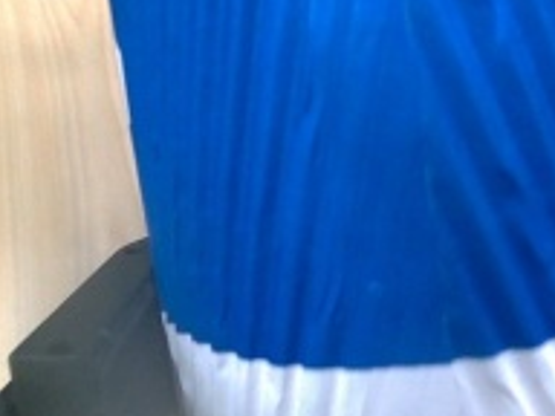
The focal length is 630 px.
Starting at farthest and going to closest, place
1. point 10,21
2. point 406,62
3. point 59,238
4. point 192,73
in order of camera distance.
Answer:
point 10,21
point 59,238
point 192,73
point 406,62

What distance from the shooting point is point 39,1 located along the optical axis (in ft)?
1.201

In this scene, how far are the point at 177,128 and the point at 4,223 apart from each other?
245 millimetres

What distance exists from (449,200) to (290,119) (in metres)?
0.015

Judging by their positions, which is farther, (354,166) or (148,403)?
(148,403)

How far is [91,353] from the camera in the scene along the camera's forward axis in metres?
0.070

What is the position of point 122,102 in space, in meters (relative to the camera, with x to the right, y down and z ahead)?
(-0.071, -0.049, 0.310)

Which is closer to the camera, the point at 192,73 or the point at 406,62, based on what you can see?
the point at 406,62

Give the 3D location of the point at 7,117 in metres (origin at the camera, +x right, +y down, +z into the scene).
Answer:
(-0.126, -0.043, 0.320)

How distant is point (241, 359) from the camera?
0.063m

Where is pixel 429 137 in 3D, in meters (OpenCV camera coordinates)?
(0.012, -0.006, 0.050)

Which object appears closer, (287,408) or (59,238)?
(287,408)

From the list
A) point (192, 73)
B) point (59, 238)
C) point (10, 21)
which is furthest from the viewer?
point (10, 21)

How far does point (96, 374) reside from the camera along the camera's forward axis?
69mm

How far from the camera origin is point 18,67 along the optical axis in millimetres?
338

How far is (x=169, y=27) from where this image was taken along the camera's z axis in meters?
0.070

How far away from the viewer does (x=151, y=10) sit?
7.4 cm

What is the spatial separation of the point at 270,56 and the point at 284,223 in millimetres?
14

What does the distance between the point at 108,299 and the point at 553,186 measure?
2.16 inches

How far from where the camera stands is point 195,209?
0.063m

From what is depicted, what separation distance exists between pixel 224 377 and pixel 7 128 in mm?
282

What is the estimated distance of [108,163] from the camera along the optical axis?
0.956 feet
